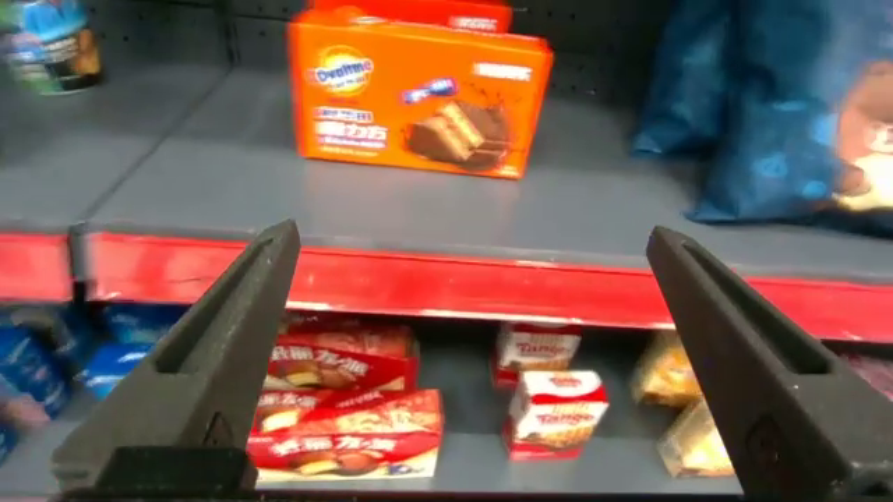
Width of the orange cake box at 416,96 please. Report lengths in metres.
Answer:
0.102 m
